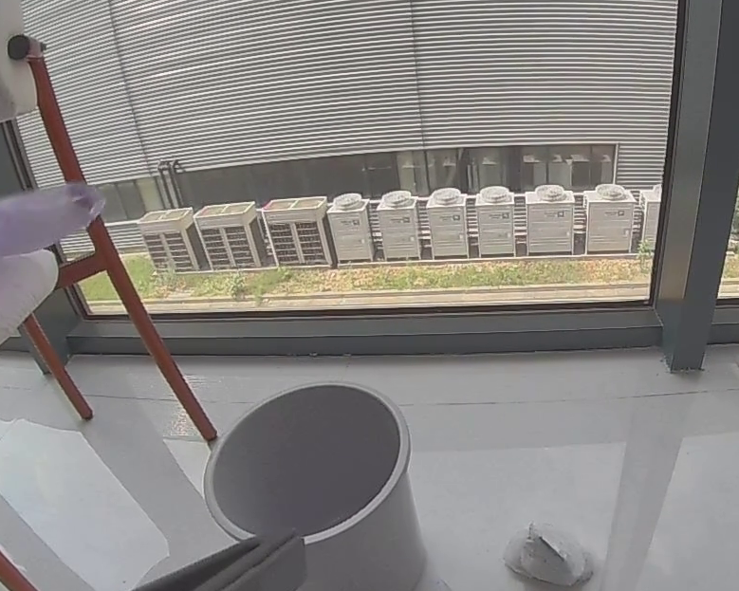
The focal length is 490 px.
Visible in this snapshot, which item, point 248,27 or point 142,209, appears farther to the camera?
point 142,209

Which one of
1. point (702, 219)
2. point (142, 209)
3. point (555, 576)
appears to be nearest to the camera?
point (555, 576)

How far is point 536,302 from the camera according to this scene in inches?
37.60

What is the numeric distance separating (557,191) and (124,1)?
88.1 centimetres

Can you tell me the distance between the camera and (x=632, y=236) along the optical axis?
0.831 m

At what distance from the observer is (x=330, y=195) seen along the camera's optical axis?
3.154ft

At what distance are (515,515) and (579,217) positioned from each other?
0.539 metres

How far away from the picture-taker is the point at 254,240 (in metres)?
1.055

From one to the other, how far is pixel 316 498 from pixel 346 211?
0.531m

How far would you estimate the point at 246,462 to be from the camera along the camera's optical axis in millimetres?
575

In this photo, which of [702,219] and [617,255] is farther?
[617,255]

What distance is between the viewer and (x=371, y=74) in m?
0.820

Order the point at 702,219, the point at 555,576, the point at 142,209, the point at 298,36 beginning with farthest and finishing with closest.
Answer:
1. the point at 142,209
2. the point at 298,36
3. the point at 702,219
4. the point at 555,576

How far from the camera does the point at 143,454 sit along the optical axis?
2.946 ft

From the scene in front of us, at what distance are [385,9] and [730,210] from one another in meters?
0.640

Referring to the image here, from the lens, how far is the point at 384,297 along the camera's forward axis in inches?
41.09

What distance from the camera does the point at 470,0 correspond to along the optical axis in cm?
71.1

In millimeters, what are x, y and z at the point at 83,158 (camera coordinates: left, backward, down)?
(639, -1051, -286)

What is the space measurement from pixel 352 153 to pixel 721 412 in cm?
80.1

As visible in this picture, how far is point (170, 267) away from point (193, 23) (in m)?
0.529

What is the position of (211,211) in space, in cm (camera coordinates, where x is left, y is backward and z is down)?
(33.2, -104.4, -17.0)

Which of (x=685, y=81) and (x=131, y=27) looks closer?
(x=685, y=81)

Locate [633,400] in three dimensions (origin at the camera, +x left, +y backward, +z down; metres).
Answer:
(-0.439, -0.747, 0.185)
